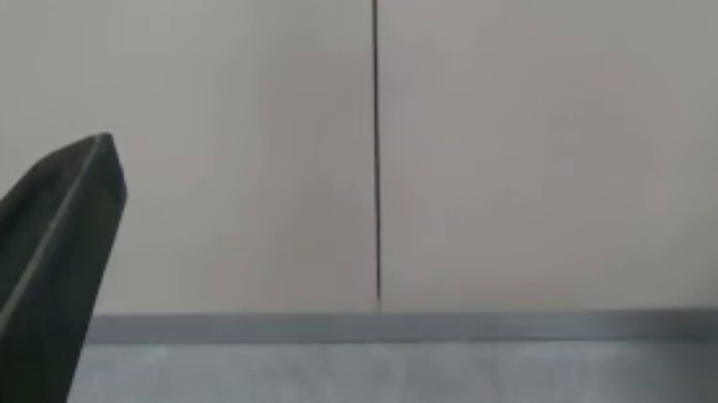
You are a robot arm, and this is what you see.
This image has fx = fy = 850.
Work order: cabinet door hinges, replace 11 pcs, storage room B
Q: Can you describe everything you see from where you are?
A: Two plain, pale panels that look like cabinet doors fill most of the view, with a thin dark vertical gap between them. Below them runs a grey horizontal strip, with a mottled grey surface beneath it. A dark, angular finger, probably part of my gripper, reaches in from the left.
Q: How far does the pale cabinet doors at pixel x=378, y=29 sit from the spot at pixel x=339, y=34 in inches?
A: 1.1
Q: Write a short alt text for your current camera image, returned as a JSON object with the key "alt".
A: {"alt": "Two pale panels separated by a thin dark gap above a grey strip, with a dark gripper finger at the left"}
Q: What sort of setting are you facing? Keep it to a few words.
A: Close up to pale, cabinet-like panels
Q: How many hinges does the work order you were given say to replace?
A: The work order says to replace 11 pcs.
